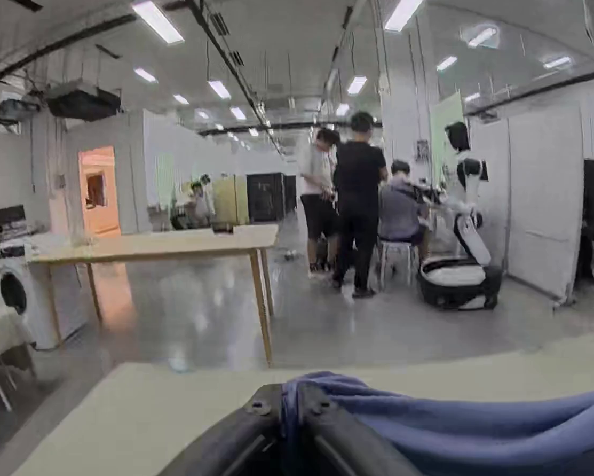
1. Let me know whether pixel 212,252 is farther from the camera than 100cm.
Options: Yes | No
Yes
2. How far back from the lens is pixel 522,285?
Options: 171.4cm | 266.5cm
266.5cm
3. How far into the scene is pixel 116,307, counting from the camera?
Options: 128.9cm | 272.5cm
272.5cm
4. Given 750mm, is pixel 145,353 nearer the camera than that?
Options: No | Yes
No
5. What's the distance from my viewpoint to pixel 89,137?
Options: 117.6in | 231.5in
231.5in
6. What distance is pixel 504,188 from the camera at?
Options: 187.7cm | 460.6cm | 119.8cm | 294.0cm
294.0cm
